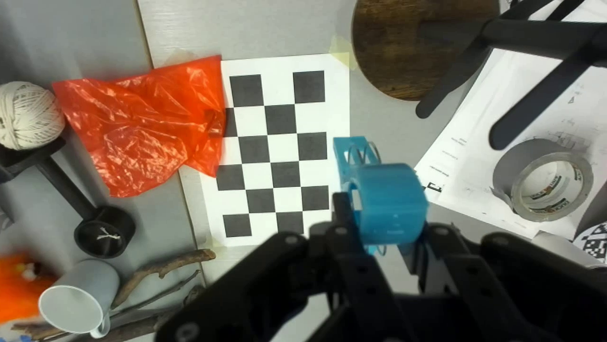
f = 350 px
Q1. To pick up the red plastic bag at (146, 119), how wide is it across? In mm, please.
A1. 182 millimetres

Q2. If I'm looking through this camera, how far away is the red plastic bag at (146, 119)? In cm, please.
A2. 43.8 centimetres

